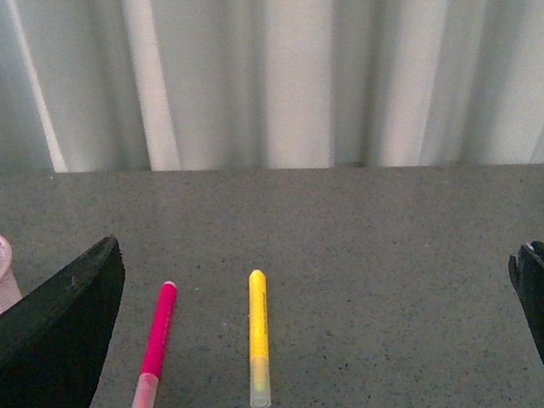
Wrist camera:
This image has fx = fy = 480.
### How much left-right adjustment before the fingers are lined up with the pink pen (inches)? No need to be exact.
4 in to the left

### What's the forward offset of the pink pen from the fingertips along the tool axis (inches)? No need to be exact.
6 in

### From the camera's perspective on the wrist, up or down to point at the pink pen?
Down

